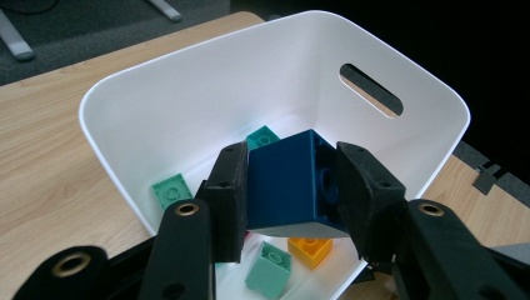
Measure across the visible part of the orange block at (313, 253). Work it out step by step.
Actual size ≈ 3.4 cm
Edges: (291, 253), (327, 254)
Apparent size = sqrt((327 - 291)^2 + (254 - 253)^2) = 36 px
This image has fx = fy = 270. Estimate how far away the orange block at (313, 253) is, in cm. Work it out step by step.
Distance from the camera = focal length * actual size / apparent size = 270 * 3.4 / 36 = 25.5 cm
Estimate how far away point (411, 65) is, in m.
0.249
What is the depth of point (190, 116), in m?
0.252
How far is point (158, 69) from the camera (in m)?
0.191
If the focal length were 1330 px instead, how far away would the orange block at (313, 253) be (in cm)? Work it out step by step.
Distance from the camera = focal length * actual size / apparent size = 1330 * 3.4 / 36 = 125.6 cm
